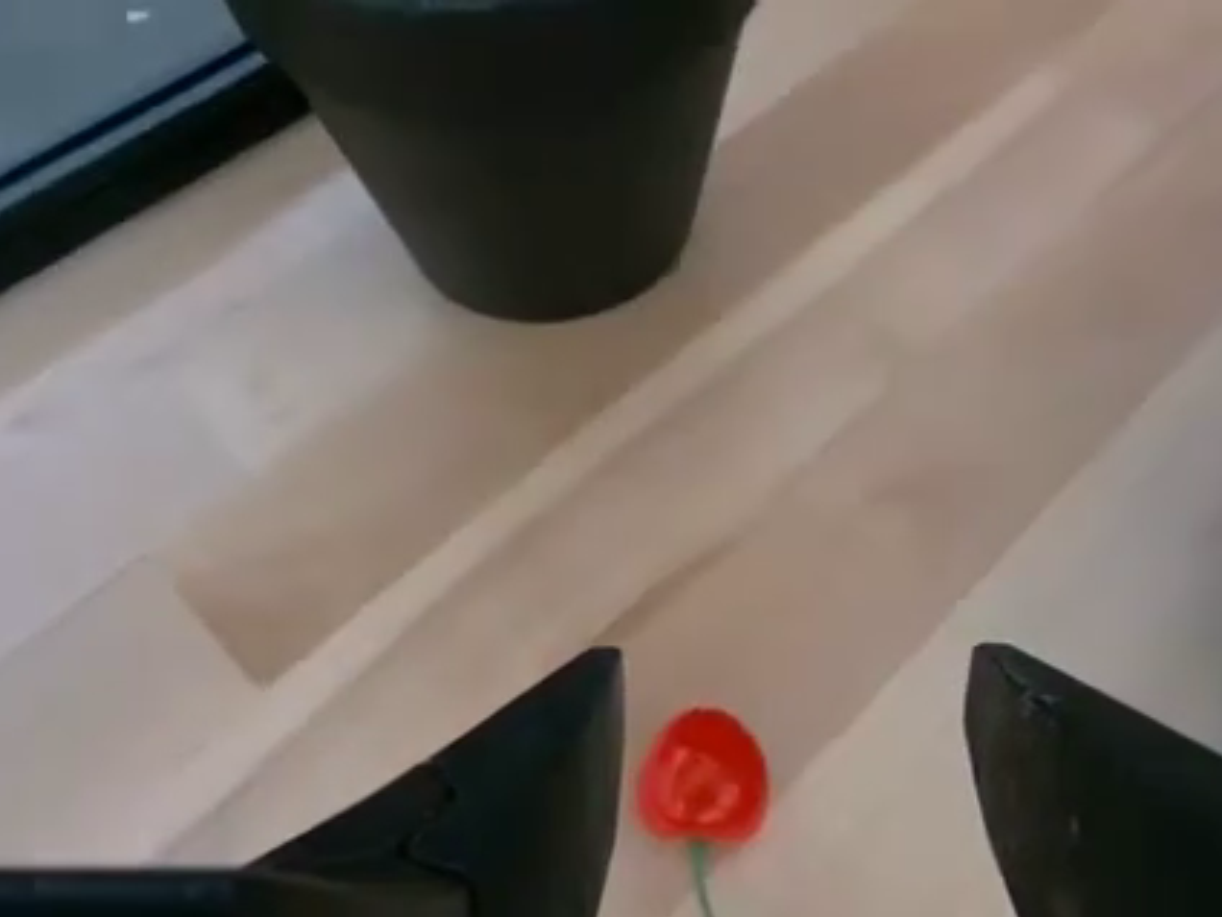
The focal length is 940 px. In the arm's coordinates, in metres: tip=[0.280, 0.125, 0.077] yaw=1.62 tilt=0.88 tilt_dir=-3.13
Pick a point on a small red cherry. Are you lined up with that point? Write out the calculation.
Small red cherry: pixel (698, 780)
Going straight down, the gripper lands at: (732, 829)
Error right in the picture ≈ -0.006 m
Error up in the picture ≈ 0.008 m
Picture right, in the arm's axes = (cos(yaw), sin(yaw)) = (cos(1.62), sin(1.62)) = (-0.049, 0.999)
Picture up, in the arm's axes = (-sin(yaw), cos(yaw)) = (-0.999, -0.049)
Move = error right · picture right + error up · picture up = -0.006 · (-0.049, 0.999) + 0.008 · (-0.999, -0.049) = (-0.008, -0.006) m
New position = tip + move = (0.280, 0.125) + (-0.008, -0.006) = (0.272, 0.119) m
Length of the move = √((-0.008)² + (-0.006)²) = 0.010 m
Lined up (within 0.02 m)? 0.010 < 0.02, so yes
